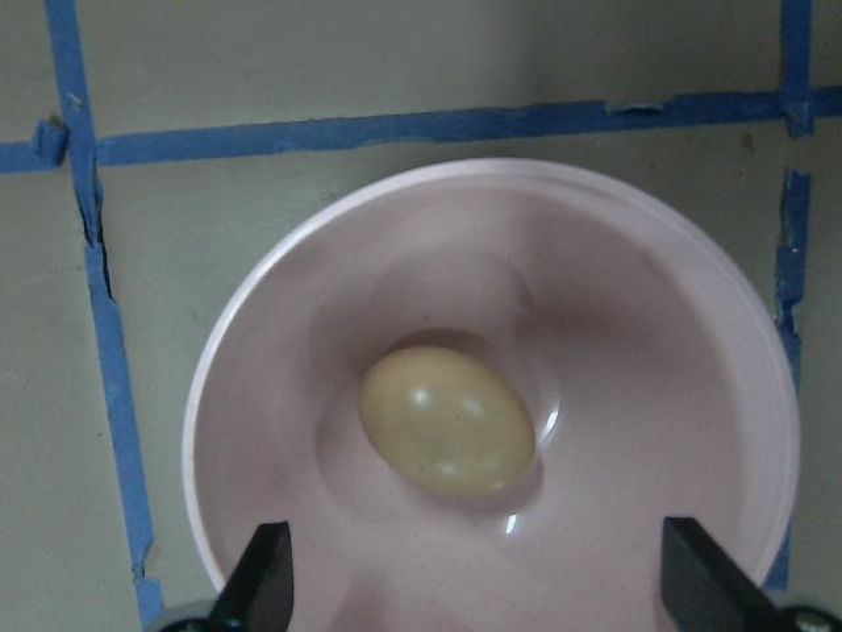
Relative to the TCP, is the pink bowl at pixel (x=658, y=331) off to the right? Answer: Yes
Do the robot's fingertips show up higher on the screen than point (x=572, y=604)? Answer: Yes.
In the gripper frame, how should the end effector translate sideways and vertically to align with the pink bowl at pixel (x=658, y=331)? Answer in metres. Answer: Move the gripper 0.055 metres right and 0.051 metres up.
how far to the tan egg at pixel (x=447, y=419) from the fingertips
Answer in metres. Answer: 0.034 metres from the fingertips.
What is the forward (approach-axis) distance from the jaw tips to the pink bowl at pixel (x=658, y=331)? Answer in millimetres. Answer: The pink bowl at pixel (x=658, y=331): 24 millimetres.
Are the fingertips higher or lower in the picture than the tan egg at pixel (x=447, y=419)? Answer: In the picture, the fingertips appear lower than the tan egg at pixel (x=447, y=419).
